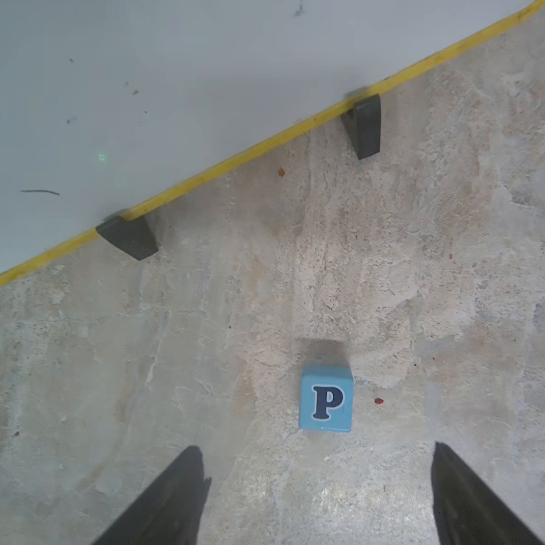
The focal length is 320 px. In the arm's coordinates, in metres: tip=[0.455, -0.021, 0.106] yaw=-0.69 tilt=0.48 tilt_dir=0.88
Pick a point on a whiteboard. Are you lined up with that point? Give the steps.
Whiteboard: at (74, 98)
Spot straight below the gripper: (320, 376)
Error right in the image ~ -0.089 m
Error up in the image ~ 0.112 m
Image right, in the arm's axes = (cos(yaw), sin(yaw)) = (cos(-0.69), sin(-0.69)) = (0.771, -0.637)
Image up, in the arm's axes = (-sin(yaw), cos(yaw)) = (0.637, 0.771)
Move = error right * image right + error up * image up = -0.089 * (0.771, -0.637) + 0.112 * (0.637, 0.771) = (0.003, 0.143) m
Goal = tip + move = (0.455, -0.021) + (0.003, 0.143) = (0.458, 0.122) m
Length of the move = sqrt(0.003**2 + 0.143**2) = 0.143 m
Lined up (within 0.02 m)? 0.143 >= 0.02, so no
